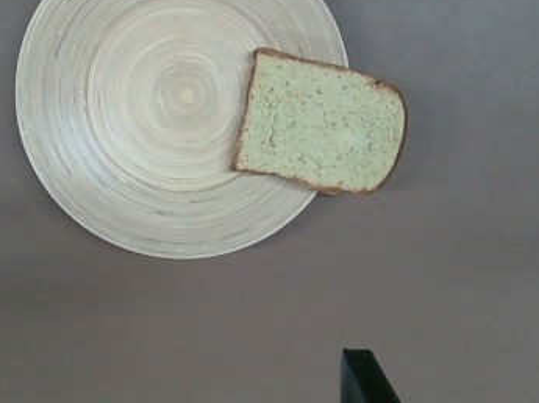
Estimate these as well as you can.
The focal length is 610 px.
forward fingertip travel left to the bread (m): 0.372
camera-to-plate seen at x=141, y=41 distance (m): 0.568
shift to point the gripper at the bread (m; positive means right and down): (0.113, -0.036)
